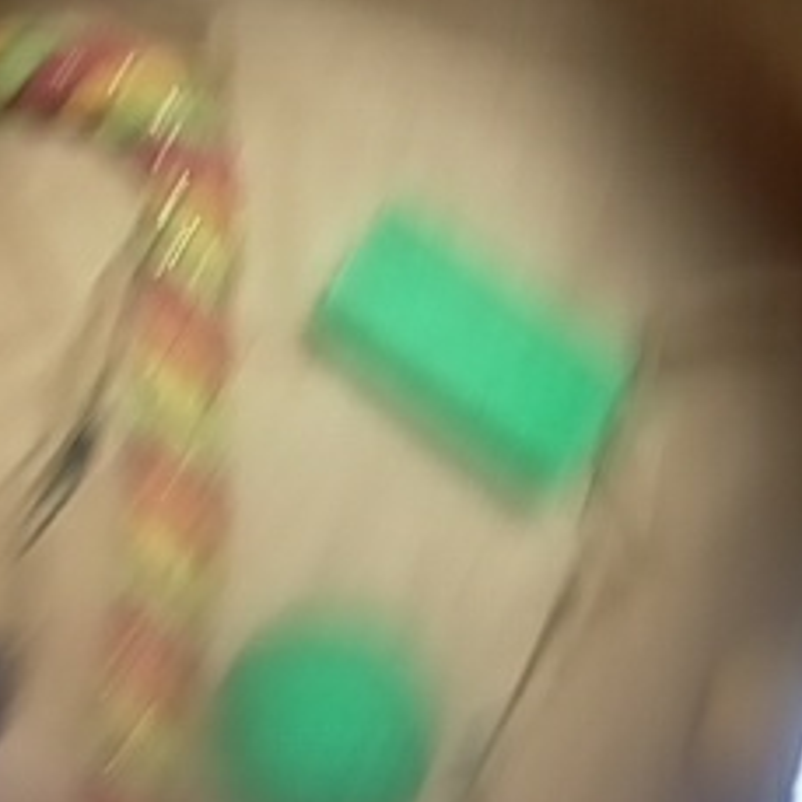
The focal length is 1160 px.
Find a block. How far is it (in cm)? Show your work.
Pixel: (464, 355)
Opposite edges: (342, 271), (597, 449)
Size in pixels = √((597 - 342)² + (449 - 271)²) = 311 px
Physical size ≈ 6.3 cm
Distance from the camera = focal length · physical size / size in pixels = 1160 · 6.3 / 311 = 23.5 cm
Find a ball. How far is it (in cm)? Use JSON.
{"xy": [313, 740], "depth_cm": 21.9}
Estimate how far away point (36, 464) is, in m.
0.228
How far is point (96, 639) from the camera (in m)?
0.221
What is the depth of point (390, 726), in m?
0.221
